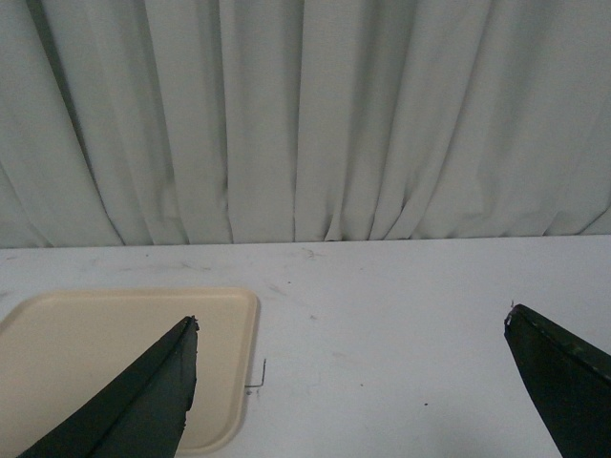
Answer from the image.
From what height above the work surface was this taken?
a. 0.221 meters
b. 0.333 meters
b.
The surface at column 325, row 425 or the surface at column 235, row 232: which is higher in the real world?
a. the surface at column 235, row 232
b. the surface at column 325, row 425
a.
